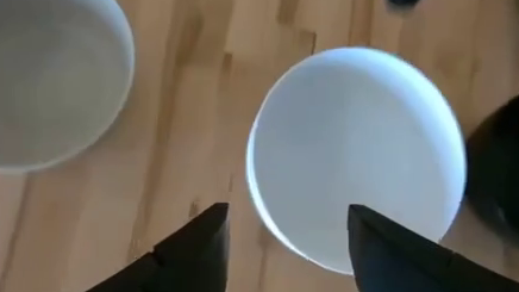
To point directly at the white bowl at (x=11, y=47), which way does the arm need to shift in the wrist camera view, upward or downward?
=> up
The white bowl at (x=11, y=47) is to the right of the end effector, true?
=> no
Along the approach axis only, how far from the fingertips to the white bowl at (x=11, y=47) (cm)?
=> 25.7 cm
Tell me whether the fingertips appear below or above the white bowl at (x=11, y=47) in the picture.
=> below
